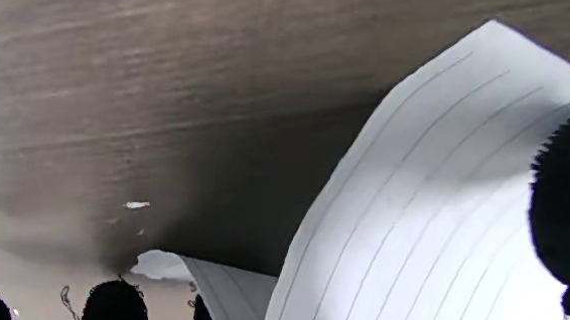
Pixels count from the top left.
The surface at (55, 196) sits 4 in from the camera.
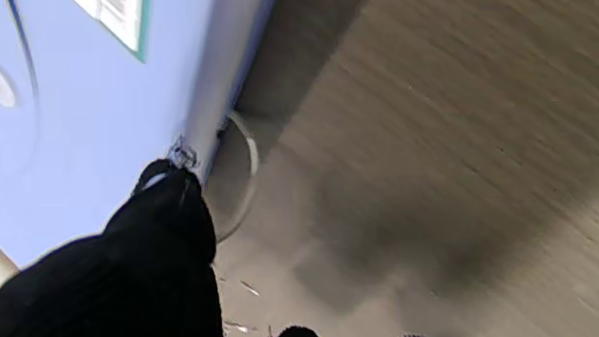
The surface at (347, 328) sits 8 in from the camera.
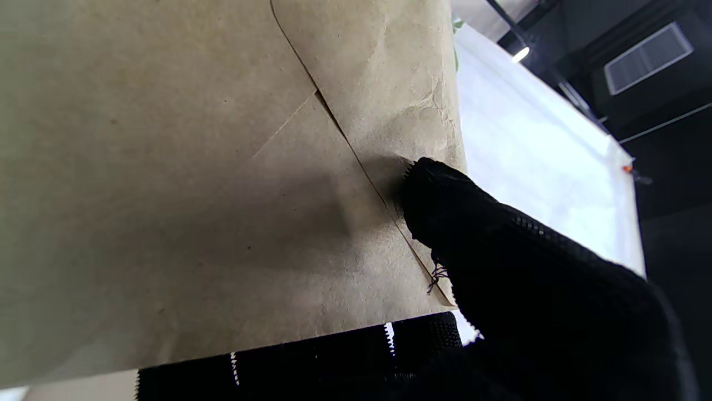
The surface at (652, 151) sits 96 in from the camera.
